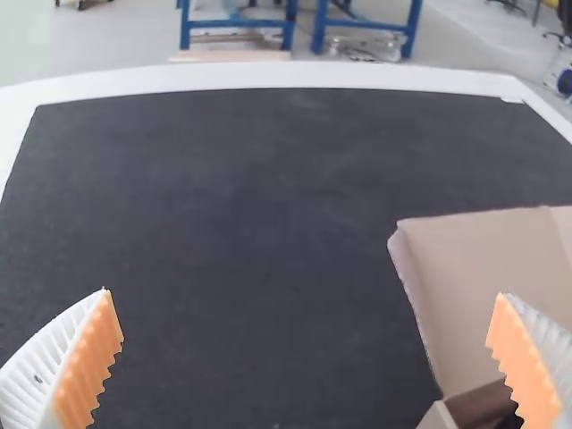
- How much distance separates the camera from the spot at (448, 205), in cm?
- Roughly 61.4 centimetres from the viewpoint.
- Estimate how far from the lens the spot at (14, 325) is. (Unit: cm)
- It's roughly 37.5 centimetres from the lens.
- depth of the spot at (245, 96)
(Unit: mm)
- The depth is 778 millimetres.
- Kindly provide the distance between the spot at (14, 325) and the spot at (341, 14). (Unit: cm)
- Just about 384.9 centimetres.
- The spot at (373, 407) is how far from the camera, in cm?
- About 37.5 centimetres.
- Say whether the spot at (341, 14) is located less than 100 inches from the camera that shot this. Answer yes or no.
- no
